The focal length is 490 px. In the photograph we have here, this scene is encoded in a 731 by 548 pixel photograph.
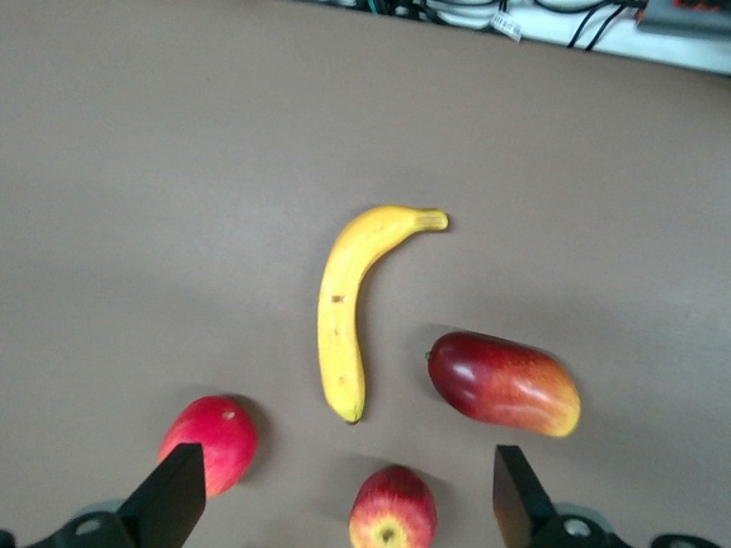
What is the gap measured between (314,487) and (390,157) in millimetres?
299

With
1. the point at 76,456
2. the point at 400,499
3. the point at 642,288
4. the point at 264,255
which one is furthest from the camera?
the point at 76,456

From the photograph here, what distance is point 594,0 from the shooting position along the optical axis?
15.32 inches

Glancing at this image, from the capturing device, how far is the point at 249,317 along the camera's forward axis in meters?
0.446

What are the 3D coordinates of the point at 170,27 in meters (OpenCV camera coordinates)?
(-0.179, -0.227, 0.460)

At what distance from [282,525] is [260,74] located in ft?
1.337

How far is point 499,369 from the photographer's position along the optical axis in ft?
1.169

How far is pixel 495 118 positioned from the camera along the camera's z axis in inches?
16.20

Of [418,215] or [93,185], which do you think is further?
[93,185]

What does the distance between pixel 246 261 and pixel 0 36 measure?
0.331 metres

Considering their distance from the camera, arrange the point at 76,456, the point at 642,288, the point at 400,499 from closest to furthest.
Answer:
the point at 400,499, the point at 642,288, the point at 76,456

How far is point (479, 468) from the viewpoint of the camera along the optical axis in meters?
0.412

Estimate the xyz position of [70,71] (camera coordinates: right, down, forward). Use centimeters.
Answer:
(-28.1, -19.2, 47.6)

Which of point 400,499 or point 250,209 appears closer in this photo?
point 400,499

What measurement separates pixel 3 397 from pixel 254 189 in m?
0.326

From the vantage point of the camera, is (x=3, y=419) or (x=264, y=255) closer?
(x=264, y=255)

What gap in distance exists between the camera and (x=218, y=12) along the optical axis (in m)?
0.452

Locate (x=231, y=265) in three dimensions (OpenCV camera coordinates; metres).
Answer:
(-0.121, -0.007, 0.449)

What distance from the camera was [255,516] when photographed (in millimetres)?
444

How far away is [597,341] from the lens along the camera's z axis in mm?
396

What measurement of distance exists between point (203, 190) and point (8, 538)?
0.383m

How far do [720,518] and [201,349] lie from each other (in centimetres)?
46.0

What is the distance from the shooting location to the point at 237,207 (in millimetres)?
448
